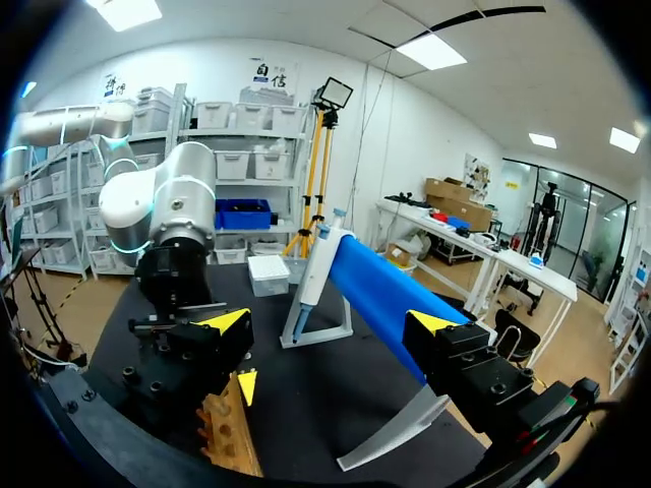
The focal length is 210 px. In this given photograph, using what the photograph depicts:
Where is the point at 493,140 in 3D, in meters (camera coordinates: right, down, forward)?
(3.936, -2.325, 3.639)

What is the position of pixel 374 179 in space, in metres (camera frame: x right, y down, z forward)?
(0.591, -0.767, 2.721)

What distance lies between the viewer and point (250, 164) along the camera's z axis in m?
1.646

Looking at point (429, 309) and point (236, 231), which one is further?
point (236, 231)

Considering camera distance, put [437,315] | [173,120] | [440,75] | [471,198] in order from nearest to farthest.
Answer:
[437,315] < [173,120] < [440,75] < [471,198]

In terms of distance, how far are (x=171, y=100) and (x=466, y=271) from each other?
13.630ft

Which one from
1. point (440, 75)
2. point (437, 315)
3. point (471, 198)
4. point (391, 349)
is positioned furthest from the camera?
point (471, 198)

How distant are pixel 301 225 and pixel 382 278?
179.0cm

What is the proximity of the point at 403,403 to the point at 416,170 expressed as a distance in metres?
3.201

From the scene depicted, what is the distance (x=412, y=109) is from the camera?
2.584 m

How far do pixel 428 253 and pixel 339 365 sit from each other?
319.9cm

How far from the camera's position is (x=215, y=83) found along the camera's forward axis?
1585mm

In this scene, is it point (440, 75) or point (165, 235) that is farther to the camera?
point (440, 75)

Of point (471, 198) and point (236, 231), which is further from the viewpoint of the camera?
point (471, 198)

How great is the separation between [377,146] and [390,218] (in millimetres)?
993

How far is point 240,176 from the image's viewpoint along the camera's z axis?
1.571 metres

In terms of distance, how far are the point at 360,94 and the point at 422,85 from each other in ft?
3.708

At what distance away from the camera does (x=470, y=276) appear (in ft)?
8.399

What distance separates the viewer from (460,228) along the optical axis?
63.92 inches

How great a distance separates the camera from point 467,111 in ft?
9.090

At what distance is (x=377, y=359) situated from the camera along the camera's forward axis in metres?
0.397

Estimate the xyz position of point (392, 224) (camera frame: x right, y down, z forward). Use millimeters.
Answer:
(800, -173, 2685)

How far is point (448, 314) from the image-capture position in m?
0.146
